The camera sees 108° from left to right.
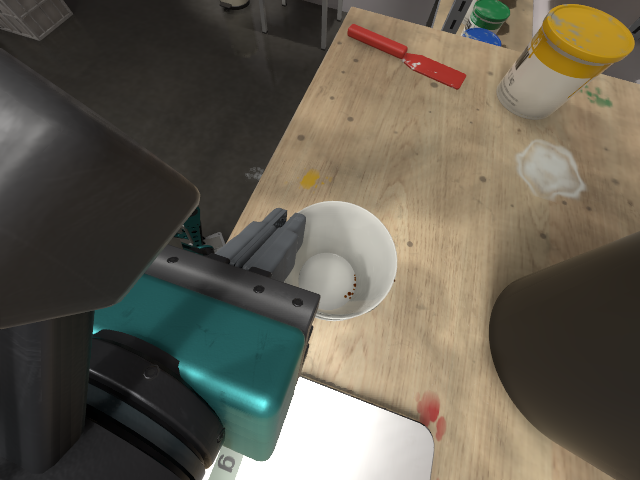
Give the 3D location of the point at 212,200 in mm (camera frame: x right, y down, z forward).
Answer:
(-618, -227, 1346)

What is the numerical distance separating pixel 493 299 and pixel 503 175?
215 mm

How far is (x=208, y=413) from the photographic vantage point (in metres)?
0.070

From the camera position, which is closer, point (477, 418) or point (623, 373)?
point (623, 373)

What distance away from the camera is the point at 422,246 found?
1.115 ft

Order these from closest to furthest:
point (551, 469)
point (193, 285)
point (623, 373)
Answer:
point (193, 285) < point (623, 373) < point (551, 469)

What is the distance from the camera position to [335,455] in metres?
0.236

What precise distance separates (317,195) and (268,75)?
1819 mm

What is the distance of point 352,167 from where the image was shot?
382mm

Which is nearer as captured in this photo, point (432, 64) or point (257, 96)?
point (432, 64)

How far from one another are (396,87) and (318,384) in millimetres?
516

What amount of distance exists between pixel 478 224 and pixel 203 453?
0.408m

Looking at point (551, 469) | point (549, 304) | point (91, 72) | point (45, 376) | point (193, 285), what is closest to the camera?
point (45, 376)

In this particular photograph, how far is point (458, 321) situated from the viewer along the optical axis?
1.003 ft

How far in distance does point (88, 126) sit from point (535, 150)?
58.2 centimetres

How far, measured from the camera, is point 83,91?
1.579 metres

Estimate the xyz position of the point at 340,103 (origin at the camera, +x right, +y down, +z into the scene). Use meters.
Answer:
(0.038, -0.251, 0.430)

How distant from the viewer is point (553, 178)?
396 mm

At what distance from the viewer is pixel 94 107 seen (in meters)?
1.537

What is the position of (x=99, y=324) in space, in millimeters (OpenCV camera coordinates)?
(-72, 28, 77)

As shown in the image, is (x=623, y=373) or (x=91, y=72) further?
(x=91, y=72)

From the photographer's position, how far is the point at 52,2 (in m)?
1.722

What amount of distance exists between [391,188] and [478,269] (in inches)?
6.73
